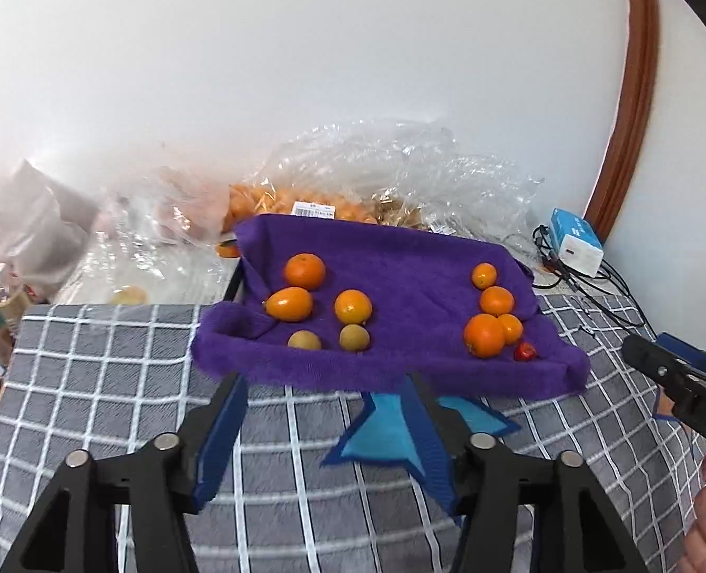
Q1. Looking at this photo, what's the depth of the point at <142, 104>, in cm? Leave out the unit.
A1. 36.0

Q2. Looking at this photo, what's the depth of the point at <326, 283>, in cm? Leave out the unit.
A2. 34.2

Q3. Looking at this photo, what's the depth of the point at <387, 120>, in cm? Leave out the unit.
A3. 44.8

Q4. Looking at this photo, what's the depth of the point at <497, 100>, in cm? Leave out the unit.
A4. 44.1

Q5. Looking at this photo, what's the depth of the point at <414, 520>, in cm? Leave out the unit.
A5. 17.4

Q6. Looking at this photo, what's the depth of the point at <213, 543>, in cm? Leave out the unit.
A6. 13.8

